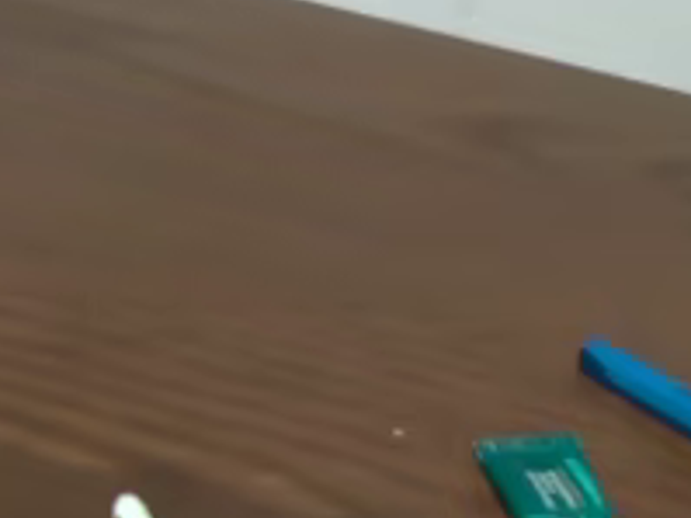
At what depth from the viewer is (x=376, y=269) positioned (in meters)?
0.43

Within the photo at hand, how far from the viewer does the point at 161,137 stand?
486mm

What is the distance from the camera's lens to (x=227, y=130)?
499mm

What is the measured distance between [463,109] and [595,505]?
0.882 ft

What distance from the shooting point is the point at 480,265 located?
0.43 m

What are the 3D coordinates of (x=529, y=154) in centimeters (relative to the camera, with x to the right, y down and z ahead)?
(8.5, -4.8, 51.5)

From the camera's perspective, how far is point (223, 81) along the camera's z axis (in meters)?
0.53

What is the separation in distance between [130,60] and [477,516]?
29.8cm

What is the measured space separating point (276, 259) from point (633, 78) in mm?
267

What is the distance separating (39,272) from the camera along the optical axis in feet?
1.33

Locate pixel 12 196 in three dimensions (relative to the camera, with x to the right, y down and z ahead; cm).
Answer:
(-11.4, -2.2, 44.1)

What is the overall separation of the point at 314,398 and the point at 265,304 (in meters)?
0.05

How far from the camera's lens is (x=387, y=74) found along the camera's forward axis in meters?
0.56

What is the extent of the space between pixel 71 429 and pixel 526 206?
21.1cm

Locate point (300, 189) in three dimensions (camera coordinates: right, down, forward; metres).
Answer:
(-0.016, -0.028, 0.466)

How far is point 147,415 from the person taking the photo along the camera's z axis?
1.159ft

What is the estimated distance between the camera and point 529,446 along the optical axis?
0.34 metres
